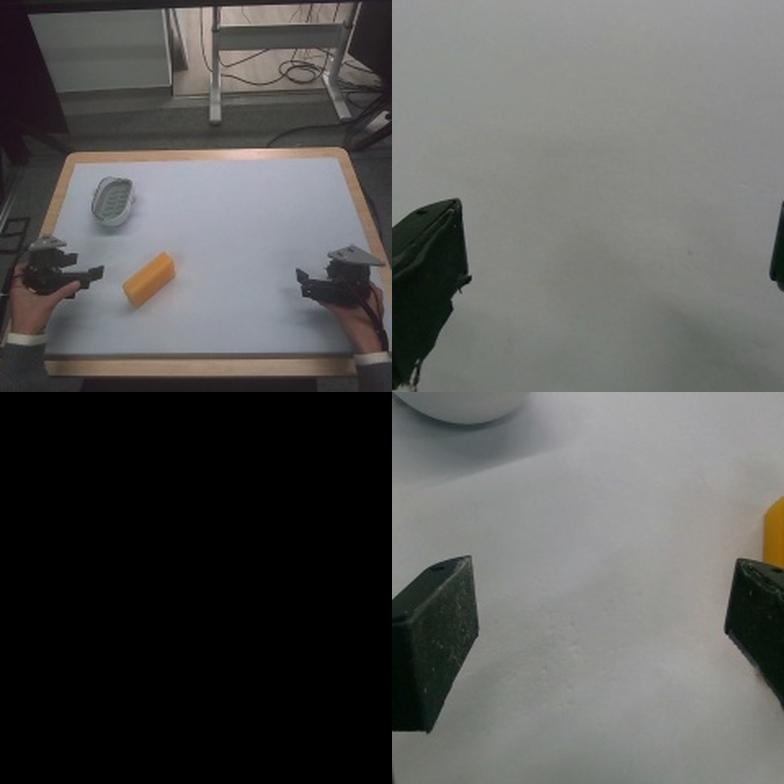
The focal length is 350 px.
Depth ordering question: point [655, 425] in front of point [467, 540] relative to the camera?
no
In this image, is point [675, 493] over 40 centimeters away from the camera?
no
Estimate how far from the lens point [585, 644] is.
roughly 15.4 centimeters
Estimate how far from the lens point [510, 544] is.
roughly 16.8 centimeters
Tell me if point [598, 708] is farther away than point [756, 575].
yes
